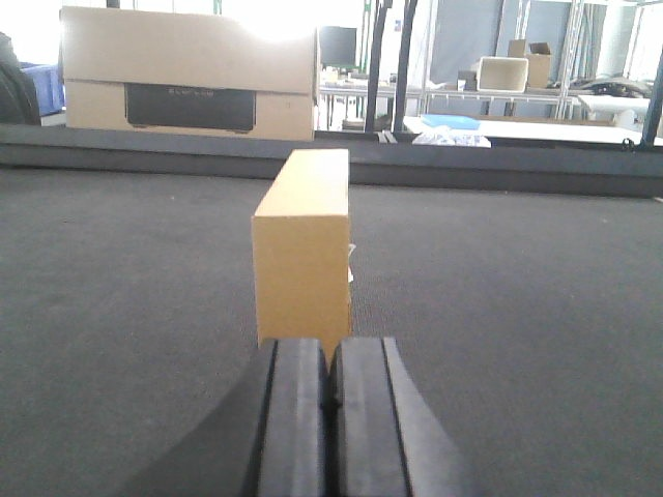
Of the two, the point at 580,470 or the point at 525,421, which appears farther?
the point at 525,421

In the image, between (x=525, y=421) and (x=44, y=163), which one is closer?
(x=525, y=421)

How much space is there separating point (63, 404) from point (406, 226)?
525 millimetres

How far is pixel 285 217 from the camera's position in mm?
286

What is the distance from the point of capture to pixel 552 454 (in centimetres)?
32.6

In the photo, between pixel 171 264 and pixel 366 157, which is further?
pixel 366 157

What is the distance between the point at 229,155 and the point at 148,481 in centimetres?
94.3

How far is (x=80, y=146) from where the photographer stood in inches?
38.71

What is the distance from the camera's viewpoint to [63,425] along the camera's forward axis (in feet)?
1.095

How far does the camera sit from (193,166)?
0.996 m

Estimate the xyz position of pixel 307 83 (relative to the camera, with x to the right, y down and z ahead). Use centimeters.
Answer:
(-2.6, -27.0, 97.7)

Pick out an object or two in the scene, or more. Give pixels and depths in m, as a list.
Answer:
- package (303, 249): 0.300 m

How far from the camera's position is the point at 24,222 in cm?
70.9

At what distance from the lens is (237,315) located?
0.480 m

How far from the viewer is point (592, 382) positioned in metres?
0.402

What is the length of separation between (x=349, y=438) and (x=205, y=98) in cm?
97.2

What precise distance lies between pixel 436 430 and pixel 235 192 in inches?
33.05

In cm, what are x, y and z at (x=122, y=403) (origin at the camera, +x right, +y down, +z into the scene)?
(-13.7, 12.3, 35.7)
